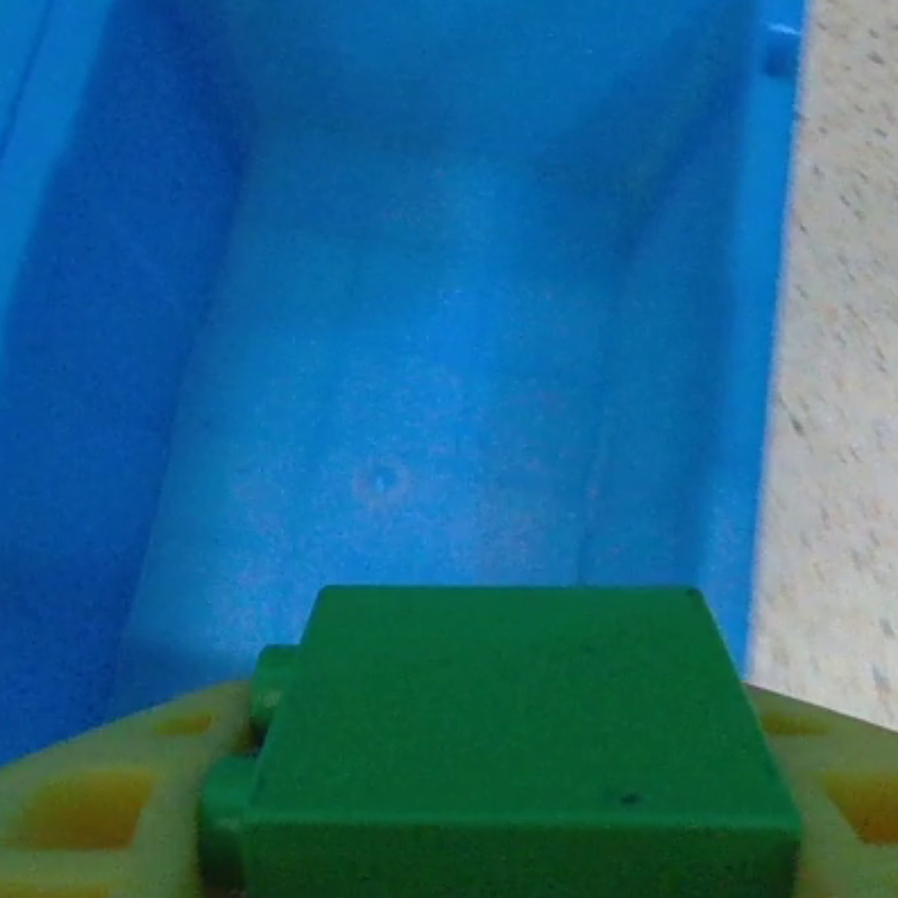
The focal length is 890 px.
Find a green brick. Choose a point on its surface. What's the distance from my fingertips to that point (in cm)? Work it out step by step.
Where the fingertips would meet: at (490, 728), depth ~ 9.3 cm
Green brick: at (520, 719), depth ~ 6.8 cm
Forward = object depth - fingertip depth = 6.8 - 9.3 = -2.5 cm
Right of the fingertips ~ 0.2 cm
Down from the fingertips ~ -1.0 cm
Total distance = sqrt(forward**2 + right**2 + down**2) = sqrt((-2.5)**2 + 0.2**2 + (-1.0)**2) = 2.7 cm
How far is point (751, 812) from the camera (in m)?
0.059
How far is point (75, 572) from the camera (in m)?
0.211
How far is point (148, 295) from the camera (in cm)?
22.6
